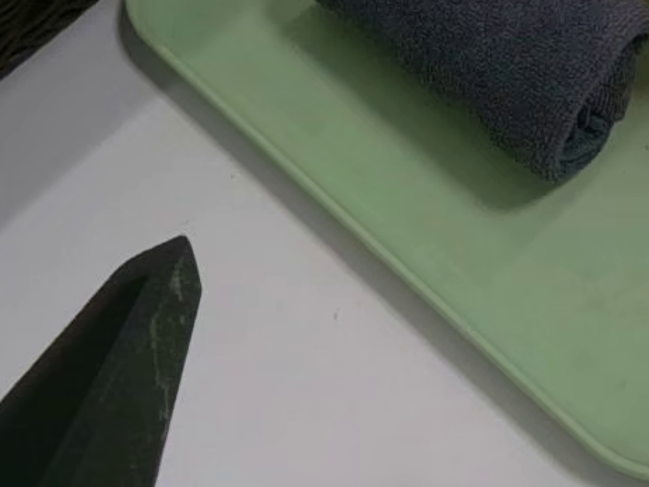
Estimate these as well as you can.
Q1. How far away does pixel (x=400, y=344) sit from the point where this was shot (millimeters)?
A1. Approx. 275 millimeters

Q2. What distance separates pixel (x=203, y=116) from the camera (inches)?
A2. Approx. 12.8 inches

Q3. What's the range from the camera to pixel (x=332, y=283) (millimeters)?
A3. Approx. 288 millimeters

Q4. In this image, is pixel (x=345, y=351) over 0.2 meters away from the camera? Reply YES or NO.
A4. YES

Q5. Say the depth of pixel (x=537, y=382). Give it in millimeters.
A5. Approx. 259 millimeters

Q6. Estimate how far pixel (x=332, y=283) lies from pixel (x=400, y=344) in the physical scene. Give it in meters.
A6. Approx. 0.030 meters

